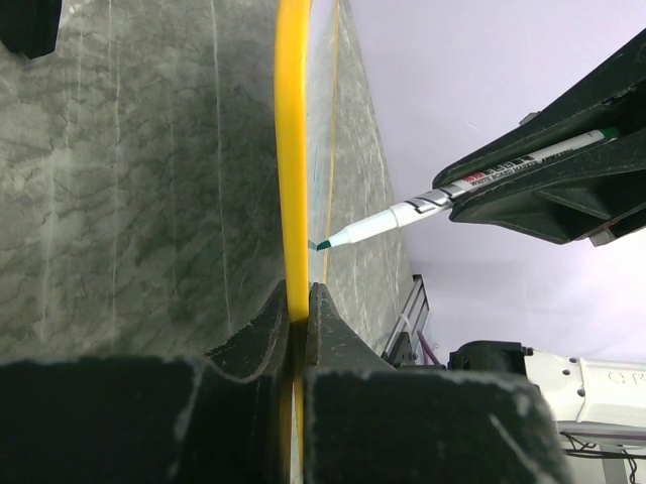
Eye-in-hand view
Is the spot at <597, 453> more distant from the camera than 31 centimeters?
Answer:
yes
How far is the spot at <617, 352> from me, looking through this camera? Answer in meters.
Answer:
Its depth is about 0.668 meters.
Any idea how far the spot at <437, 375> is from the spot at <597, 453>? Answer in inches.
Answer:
It comes to 32.0 inches.
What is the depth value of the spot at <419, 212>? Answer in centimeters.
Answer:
That's 16.5 centimeters.
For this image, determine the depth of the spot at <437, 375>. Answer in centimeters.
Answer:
Estimated at 3.3 centimeters.
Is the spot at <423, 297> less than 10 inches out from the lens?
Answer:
no
